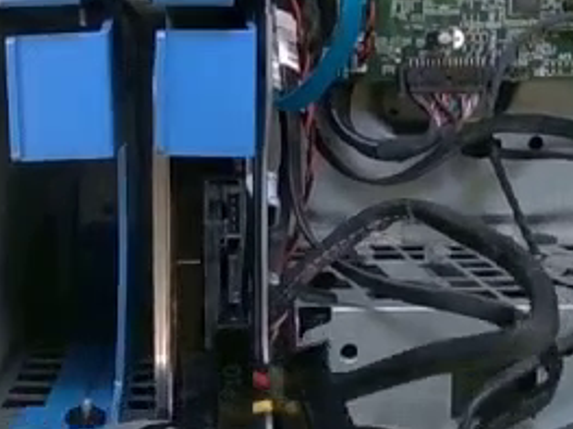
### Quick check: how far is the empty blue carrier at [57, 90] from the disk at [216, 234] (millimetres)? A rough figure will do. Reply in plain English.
The real-world distance between the empty blue carrier at [57, 90] and the disk at [216, 234] is approximately 45 mm.

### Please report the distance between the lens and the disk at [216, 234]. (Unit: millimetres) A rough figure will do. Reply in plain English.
Along the camera's viewing axis, the disk at [216, 234] is 185 mm out.

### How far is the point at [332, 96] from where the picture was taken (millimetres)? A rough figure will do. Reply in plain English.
In camera coordinates, the point at [332, 96] has a depth of 317 mm.

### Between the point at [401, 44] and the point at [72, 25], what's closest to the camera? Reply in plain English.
Looking at the point at [401, 44] and the point at [72, 25], the camera sits closer to the point at [72, 25].

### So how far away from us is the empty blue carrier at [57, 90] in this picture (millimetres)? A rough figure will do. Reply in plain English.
The distance between the lens and the empty blue carrier at [57, 90] is 172 mm.

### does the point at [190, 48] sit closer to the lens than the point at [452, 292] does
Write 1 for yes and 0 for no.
1

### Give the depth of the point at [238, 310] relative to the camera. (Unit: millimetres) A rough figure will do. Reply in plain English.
The point at [238, 310] appears at a camera distance of 190 mm.

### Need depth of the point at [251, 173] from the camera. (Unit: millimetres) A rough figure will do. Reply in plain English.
From where the picture was taken, the point at [251, 173] is about 186 mm away.

